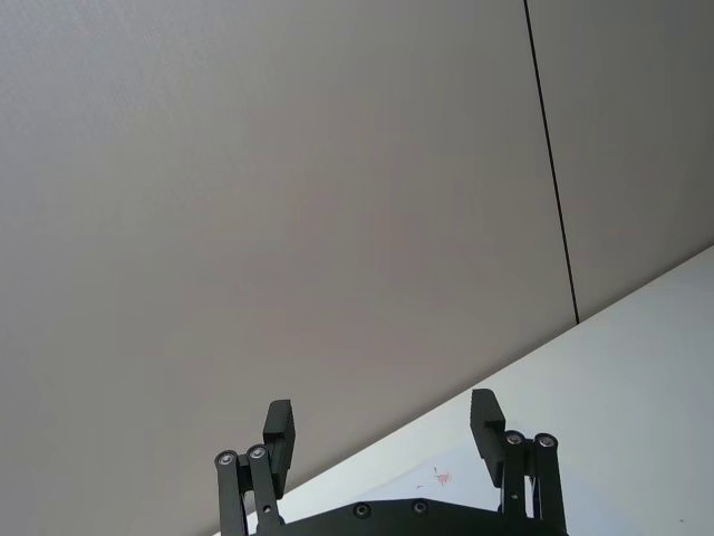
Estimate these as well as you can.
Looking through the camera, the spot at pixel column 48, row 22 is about 282 mm away.
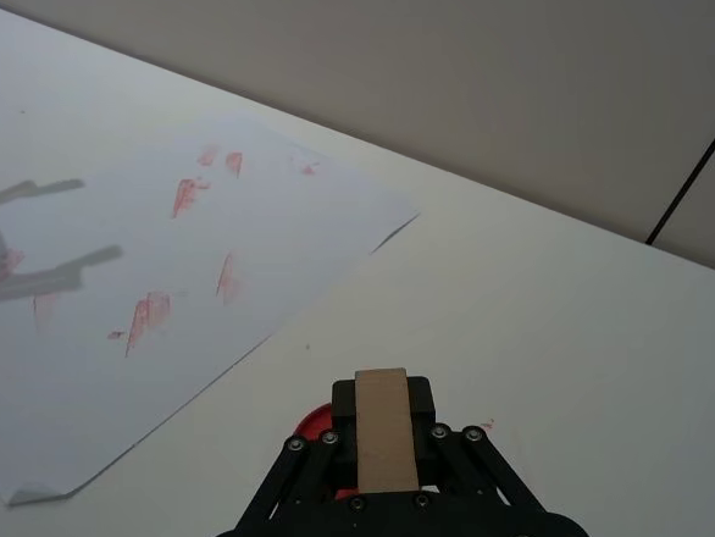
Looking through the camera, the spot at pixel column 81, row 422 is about 229 mm away.
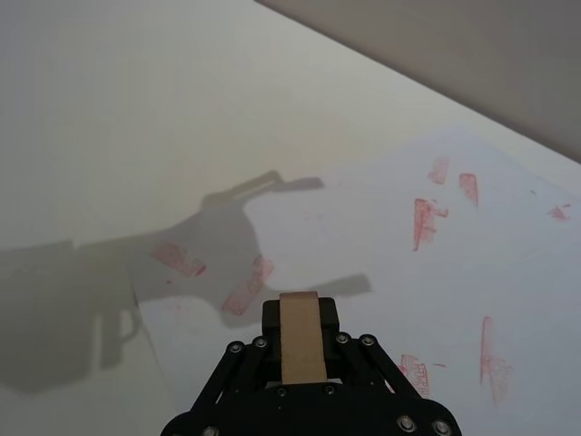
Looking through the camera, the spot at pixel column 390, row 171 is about 268 mm away.
